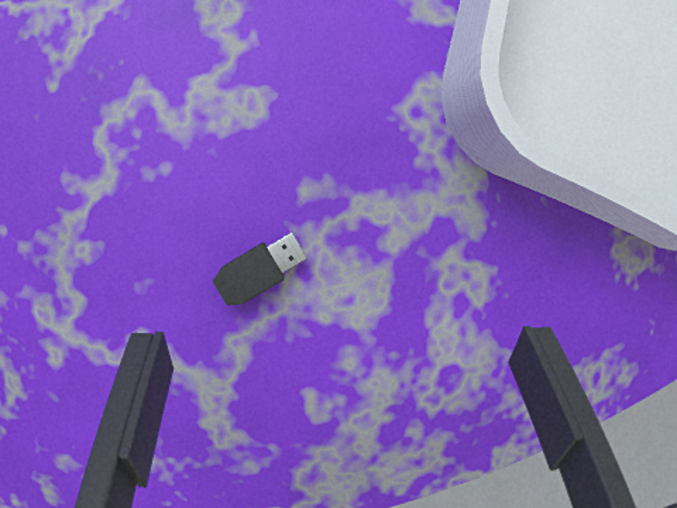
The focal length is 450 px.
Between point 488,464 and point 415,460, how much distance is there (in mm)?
43

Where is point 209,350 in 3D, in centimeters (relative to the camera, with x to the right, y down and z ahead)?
(-5.5, 4.2, 18.7)

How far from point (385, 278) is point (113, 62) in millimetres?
152

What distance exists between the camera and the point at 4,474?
0.178 metres

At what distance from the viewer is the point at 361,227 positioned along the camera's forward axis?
0.624ft

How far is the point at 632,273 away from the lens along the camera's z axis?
8.41 inches

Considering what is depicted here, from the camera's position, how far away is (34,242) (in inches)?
6.71

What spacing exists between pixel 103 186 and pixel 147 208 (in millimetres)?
22

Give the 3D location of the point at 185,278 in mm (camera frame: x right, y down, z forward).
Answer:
(-64, 10, 182)

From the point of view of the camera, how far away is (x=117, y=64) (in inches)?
6.61

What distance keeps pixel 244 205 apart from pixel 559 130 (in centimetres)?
15.1

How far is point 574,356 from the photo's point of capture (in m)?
0.213

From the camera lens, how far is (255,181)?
0.597ft

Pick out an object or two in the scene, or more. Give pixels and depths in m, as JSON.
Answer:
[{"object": "USB stick", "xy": [257, 270], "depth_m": 0.176}]

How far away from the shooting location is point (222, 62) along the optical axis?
0.174 m

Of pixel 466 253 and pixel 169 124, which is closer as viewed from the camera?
pixel 169 124
